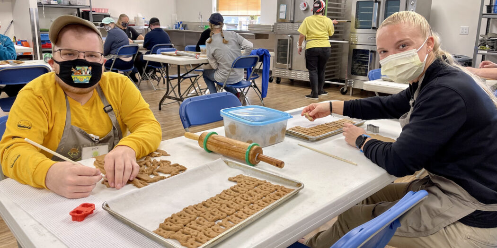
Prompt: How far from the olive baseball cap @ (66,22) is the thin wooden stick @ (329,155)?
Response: ~102 cm.

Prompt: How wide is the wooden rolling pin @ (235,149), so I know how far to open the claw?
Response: ~6 cm.

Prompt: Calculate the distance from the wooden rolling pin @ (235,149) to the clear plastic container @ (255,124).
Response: ~16 cm.

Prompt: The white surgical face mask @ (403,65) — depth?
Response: ~183 cm.

